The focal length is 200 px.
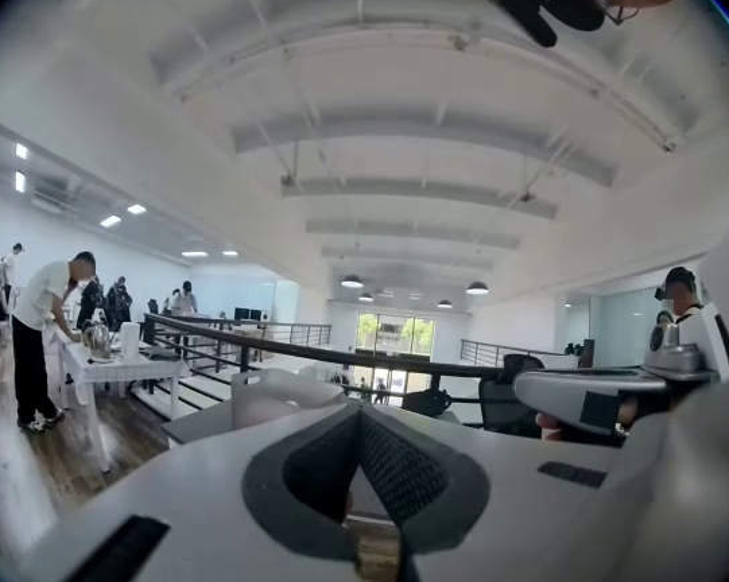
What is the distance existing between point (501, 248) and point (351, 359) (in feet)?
16.939

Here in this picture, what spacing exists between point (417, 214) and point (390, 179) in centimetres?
121.0

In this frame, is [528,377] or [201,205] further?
[201,205]

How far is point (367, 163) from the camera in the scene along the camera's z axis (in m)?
3.049

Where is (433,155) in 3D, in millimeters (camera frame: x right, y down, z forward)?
(1019, -2015, 2671)

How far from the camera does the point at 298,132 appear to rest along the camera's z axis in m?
2.248

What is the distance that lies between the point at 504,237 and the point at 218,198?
19.635ft

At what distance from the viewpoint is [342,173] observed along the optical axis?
3.343 metres

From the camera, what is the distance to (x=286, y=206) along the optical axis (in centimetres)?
418.1

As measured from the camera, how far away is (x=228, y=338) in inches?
53.22

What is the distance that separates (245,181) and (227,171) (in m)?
0.443

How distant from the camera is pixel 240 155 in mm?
2529

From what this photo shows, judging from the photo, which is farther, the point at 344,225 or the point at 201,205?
the point at 344,225

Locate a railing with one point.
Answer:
(275, 344)

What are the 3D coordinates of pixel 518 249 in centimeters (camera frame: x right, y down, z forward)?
(395.5, -111.3, 455.6)

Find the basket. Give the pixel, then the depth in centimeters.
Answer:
[280, 390], 76.0 centimeters

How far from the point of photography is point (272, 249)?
389.8 centimetres

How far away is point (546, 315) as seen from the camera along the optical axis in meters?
3.674

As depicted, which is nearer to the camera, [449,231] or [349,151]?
[349,151]
